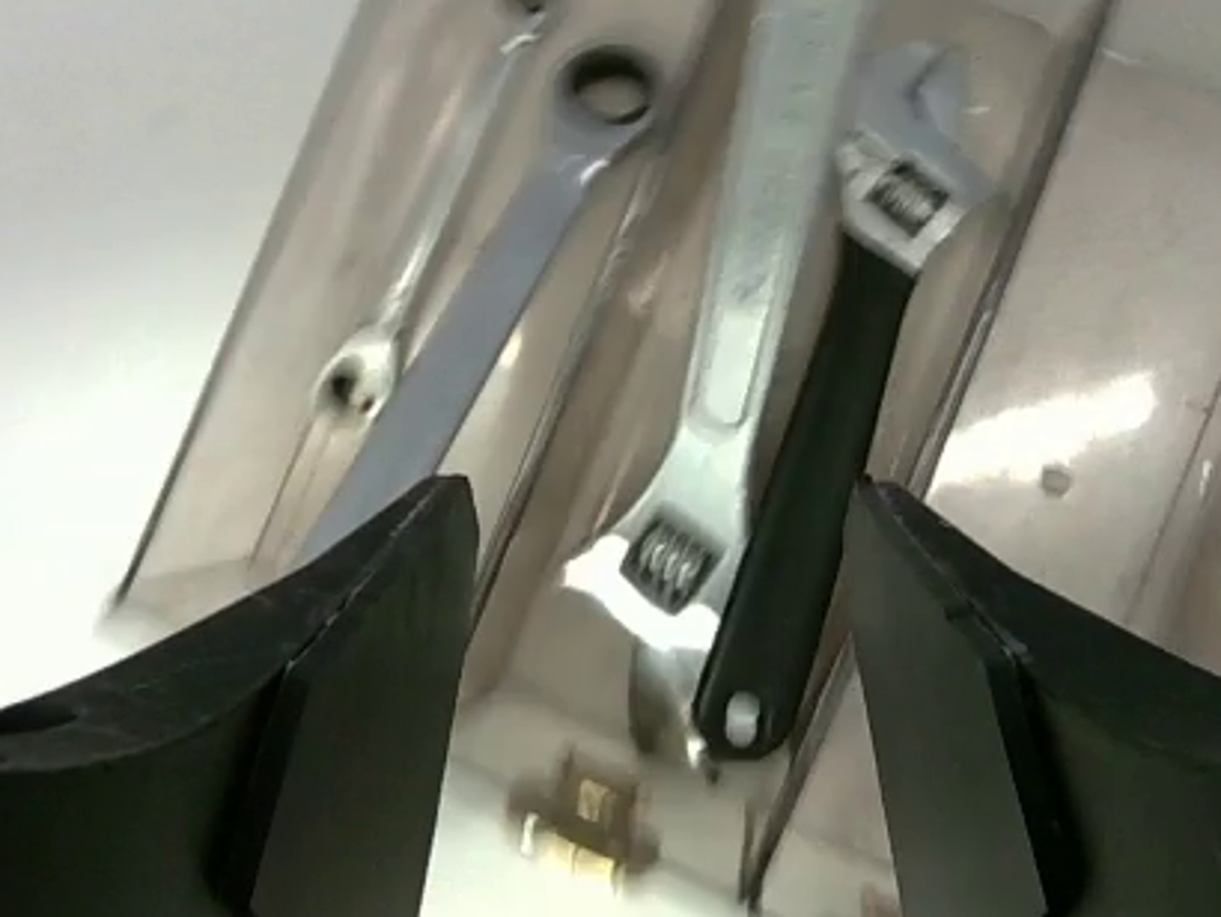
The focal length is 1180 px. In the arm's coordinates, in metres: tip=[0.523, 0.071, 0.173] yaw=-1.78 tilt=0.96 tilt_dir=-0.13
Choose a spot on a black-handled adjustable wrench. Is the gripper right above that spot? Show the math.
Black-handled adjustable wrench: pixel (829, 439)
Where the gripper would land: (727, 482)
Error right in the picture ≈ 0.024 m
Error up in the picture ≈ 0.010 m
Picture right, in the arm's axes = (cos(yaw), sin(yaw)) = (cos(-1.78), sin(-1.78)) = (-0.208, -0.978)
Picture up, in the arm's axes = (-sin(yaw), cos(yaw)) = (0.978, -0.208)
Move = error right × picture right + error up × picture up = 0.024 × (-0.208, -0.978) + 0.010 × (0.978, -0.208) = (0.005, -0.026) m
Target = tip + move = (0.523, 0.071) + (0.005, -0.026) = (0.528, 0.045) m
Length of the move = √(0.005² + (-0.026)²) = 0.026 m
Lined up (within 0.02 m)? 0.026 ≥ 0.02, so no
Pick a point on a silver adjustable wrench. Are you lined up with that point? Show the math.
Silver adjustable wrench: pixel (769, 227)
Where the gripper would land: (727, 482)
Error right in the picture ≈ 0.011 m
Error up in the picture ≈ 0.060 m
Picture right, in the arm's axes = (cos(yaw), sin(yaw)) = (cos(-1.78), sin(-1.78)) = (-0.208, -0.978)
Picture up, in the arm's axes = (-sin(yaw), cos(yaw)) = (0.978, -0.208)
Move = error right × picture right + error up × picture up = 0.011 × (-0.208, -0.978) + 0.060 × (0.978, -0.208) = (0.056, -0.023) m
Target = tip + move = (0.523, 0.071) + (0.056, -0.023) = (0.579, 0.048) m
Length of the move = √(0.056² + (-0.023)²) = 0.061 m
Lined up (within 0.02 m)? 0.061 ≥ 0.02, so no
